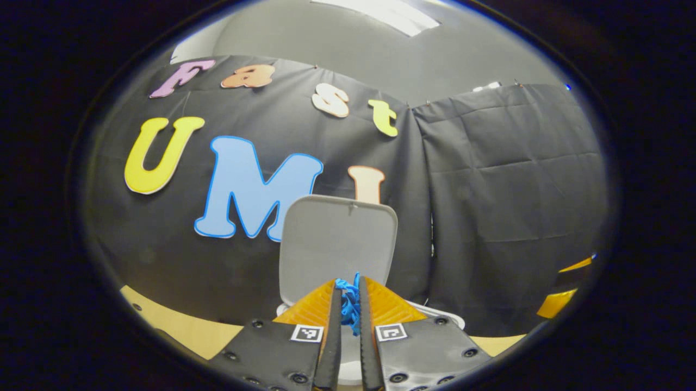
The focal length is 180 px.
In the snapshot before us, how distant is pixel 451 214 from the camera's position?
2.417 ft

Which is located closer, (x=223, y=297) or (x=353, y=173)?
(x=223, y=297)

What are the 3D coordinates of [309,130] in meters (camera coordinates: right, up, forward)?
(-0.130, 0.296, 0.594)

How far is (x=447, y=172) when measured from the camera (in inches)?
30.88

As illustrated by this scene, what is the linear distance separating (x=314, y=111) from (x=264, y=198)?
0.439 metres

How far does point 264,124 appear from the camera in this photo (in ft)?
1.633

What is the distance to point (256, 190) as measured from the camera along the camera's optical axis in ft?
1.536

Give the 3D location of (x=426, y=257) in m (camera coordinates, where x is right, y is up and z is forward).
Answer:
(0.421, -0.335, 0.777)

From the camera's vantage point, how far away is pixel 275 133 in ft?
1.699

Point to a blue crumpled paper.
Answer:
(349, 300)

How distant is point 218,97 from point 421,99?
1.250 metres

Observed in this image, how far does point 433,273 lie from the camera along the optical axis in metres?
0.735

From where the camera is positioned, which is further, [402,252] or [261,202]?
[402,252]

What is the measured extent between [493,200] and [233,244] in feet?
3.312

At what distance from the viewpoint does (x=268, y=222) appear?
0.482 m

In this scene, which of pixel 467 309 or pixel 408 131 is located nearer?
pixel 467 309

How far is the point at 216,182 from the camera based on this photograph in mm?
398

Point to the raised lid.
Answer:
(337, 245)

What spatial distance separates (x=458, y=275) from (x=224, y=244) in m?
0.951
